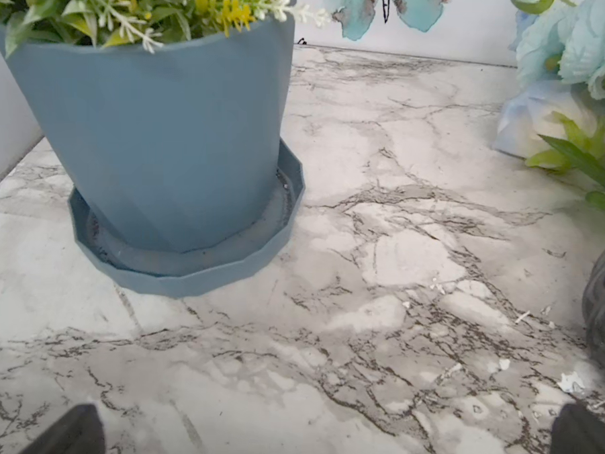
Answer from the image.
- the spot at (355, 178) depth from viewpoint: 31.0 cm
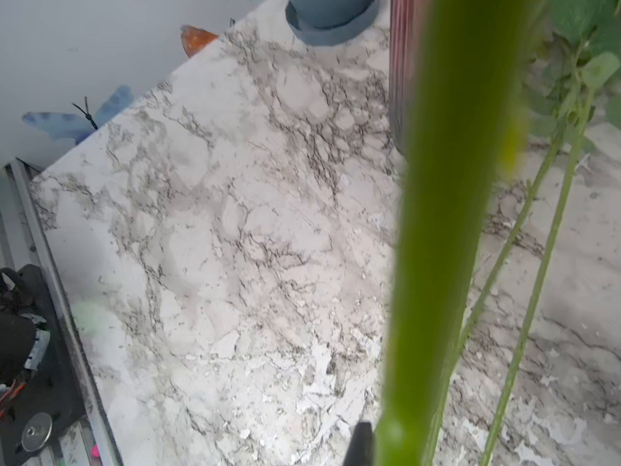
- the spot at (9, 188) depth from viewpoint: 55.2 cm
